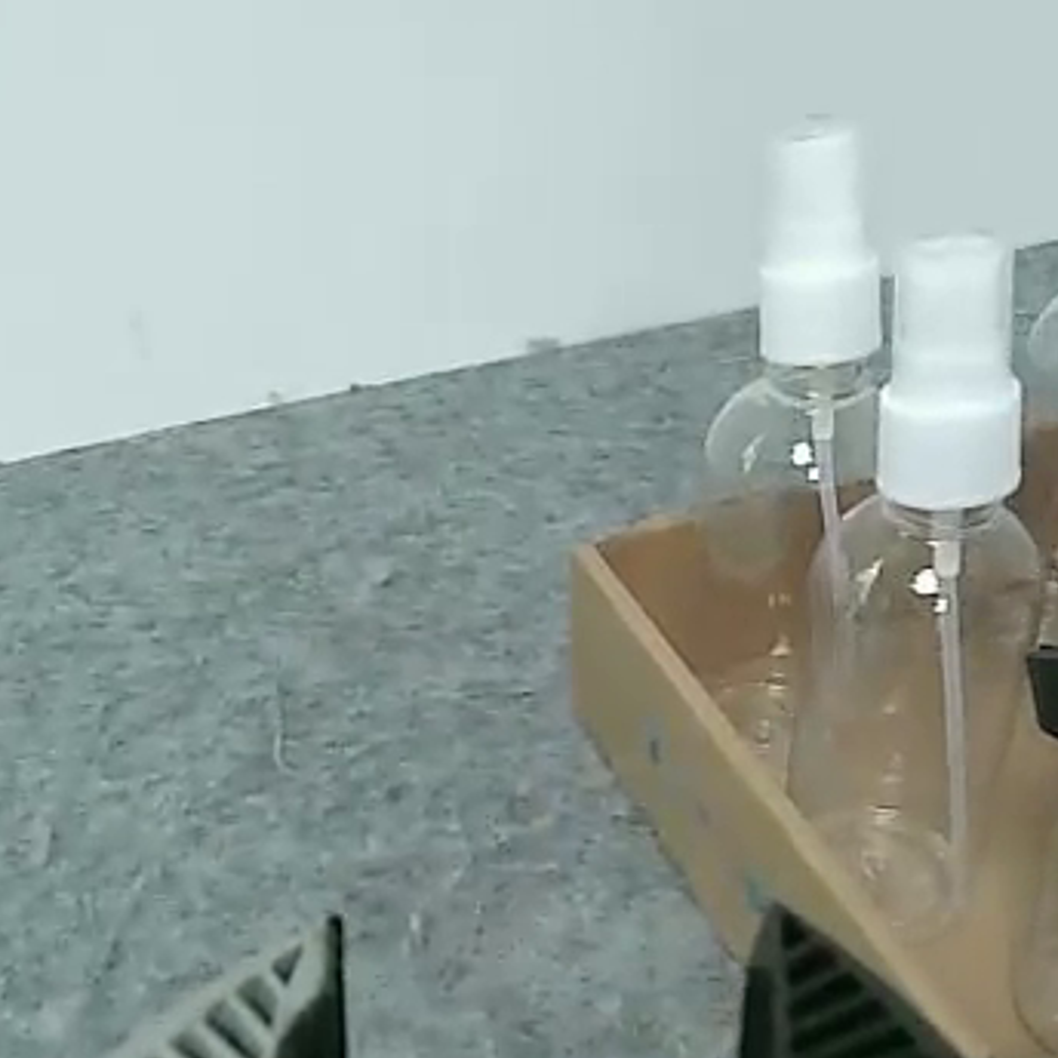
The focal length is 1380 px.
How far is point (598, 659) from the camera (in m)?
0.291
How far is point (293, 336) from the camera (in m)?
0.431
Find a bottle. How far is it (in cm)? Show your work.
Location: (939, 601)
Edge pixels: (848, 565), (1040, 608)
Span in the image = sqrt((1040 - 848)^2 + (608 - 565)^2) = 197 px
Physical span: about 3.5 cm
Depth = focal length * physical span / span in the image = 1380 * 3.5 / 197 = 24.5 cm
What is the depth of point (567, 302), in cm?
45.0
